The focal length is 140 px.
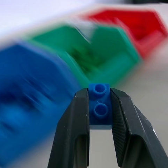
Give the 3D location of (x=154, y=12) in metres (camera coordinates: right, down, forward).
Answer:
(0.149, -0.151, 0.281)

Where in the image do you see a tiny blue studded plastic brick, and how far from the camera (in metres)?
(100, 104), 0.082 metres

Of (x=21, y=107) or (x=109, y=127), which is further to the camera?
(x=21, y=107)

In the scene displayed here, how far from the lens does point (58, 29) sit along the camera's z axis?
0.894 feet

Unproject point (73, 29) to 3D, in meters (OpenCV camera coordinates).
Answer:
(-0.022, -0.113, 0.286)

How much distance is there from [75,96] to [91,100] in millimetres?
12

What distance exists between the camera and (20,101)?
209mm

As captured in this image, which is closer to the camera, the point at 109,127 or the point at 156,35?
the point at 109,127

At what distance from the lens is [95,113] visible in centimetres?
8.0

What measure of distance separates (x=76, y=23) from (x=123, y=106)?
0.253 metres

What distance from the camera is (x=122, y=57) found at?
0.725 ft

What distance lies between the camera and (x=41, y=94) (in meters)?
0.206

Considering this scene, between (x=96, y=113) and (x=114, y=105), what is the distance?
0.011m

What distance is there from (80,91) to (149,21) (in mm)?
293

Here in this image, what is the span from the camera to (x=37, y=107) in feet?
0.618

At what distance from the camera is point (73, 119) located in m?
0.064

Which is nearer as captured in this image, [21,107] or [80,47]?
[21,107]

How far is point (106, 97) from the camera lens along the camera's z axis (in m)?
0.089
